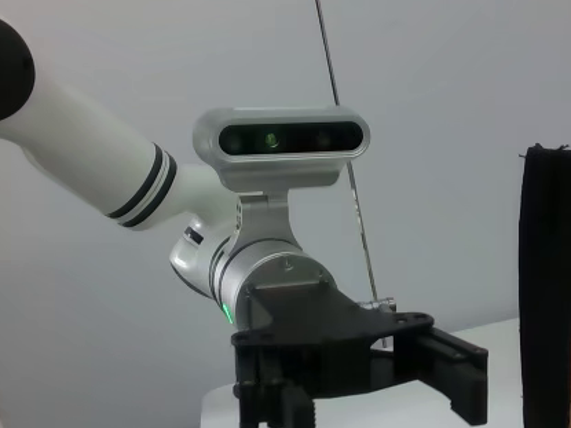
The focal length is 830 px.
[request] quick check: the spot at (x=315, y=25) or the spot at (x=544, y=326) closer to cam?
1) the spot at (x=544, y=326)
2) the spot at (x=315, y=25)
[reply] 1) the spot at (x=544, y=326)
[request] What distance separates the spot at (x=490, y=318) from the camera?
1) 0.441 metres
2) 0.874 metres
[reply] 2) 0.874 metres
[request] What distance is the spot at (x=30, y=44) from the camera at?
1) 1.593 metres
2) 3.120 metres
3) 0.813 metres
4) 0.415 metres
[reply] 3) 0.813 metres
[request] distance camera the spot at (x=383, y=58)
1) 0.451 metres
2) 0.845 metres
3) 0.128 metres
4) 0.241 metres
[reply] 2) 0.845 metres
